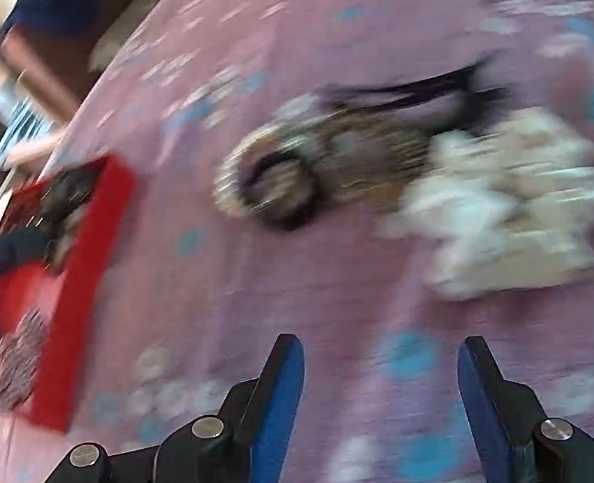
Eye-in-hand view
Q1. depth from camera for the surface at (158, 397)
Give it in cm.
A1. 24.2

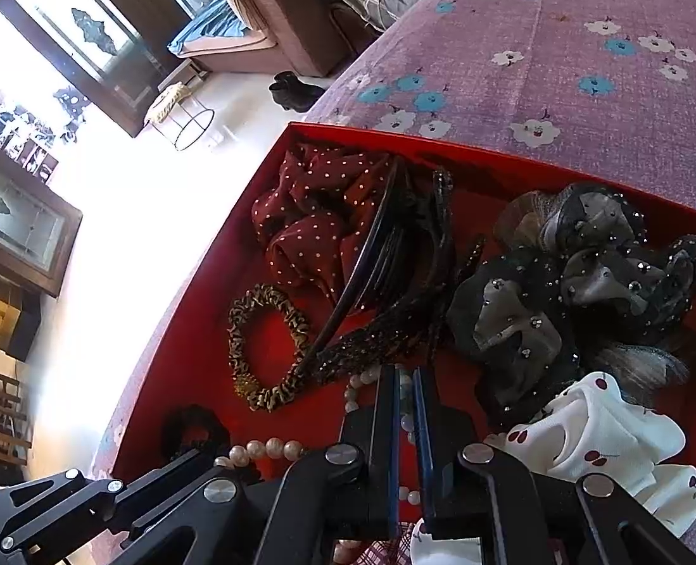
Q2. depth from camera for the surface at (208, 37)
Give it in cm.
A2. 187.0

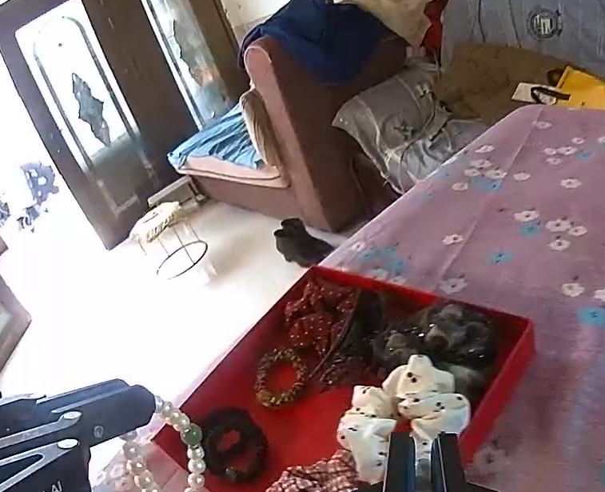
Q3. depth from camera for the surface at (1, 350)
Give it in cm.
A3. 283.1

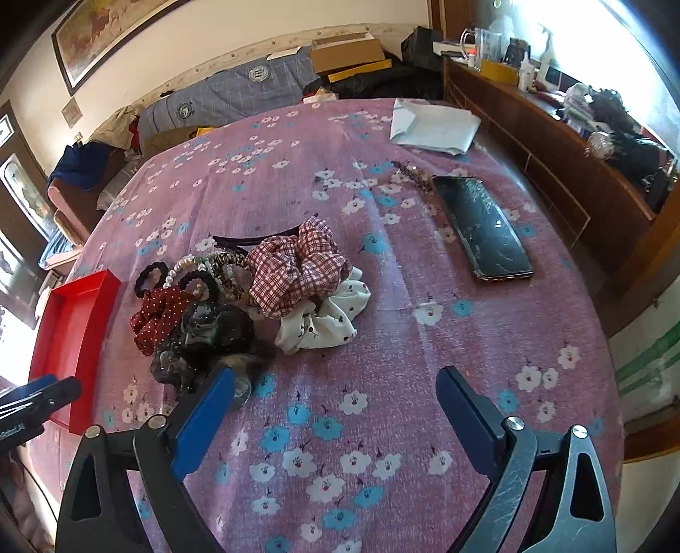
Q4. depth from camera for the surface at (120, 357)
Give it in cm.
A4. 22.8

